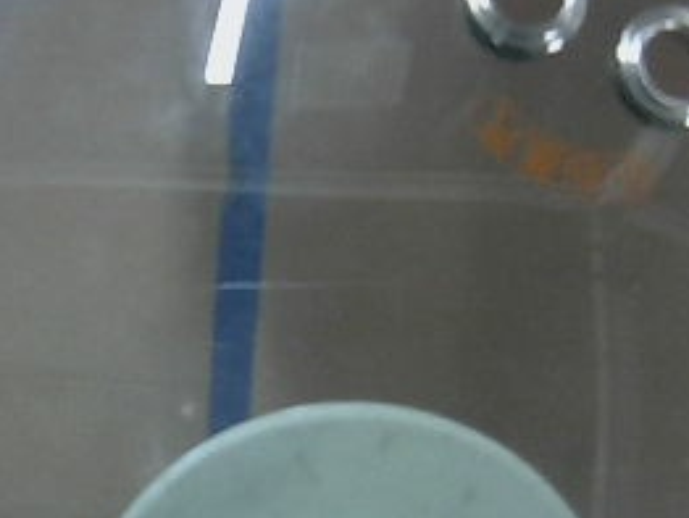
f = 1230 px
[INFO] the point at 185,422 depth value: 30.1 cm.
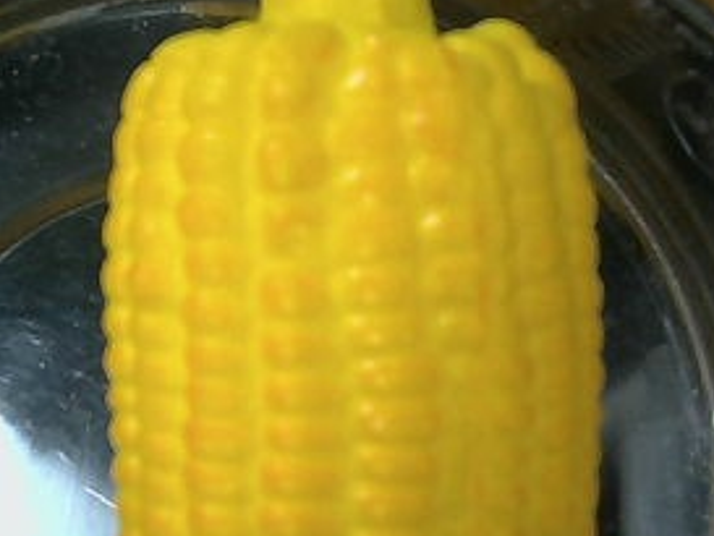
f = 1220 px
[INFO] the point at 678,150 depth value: 17.6 cm.
